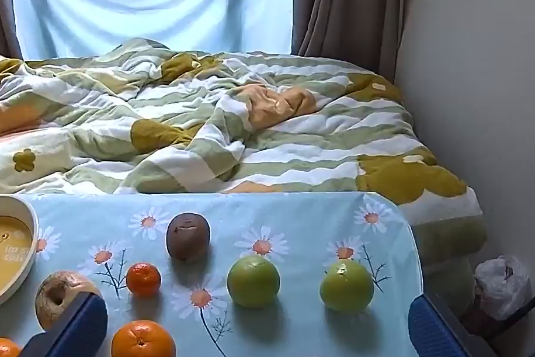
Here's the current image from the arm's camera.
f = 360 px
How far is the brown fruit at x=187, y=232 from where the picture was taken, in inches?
Maybe 15.4 inches.
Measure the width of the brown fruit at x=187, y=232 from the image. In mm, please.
Around 49 millimetres across.
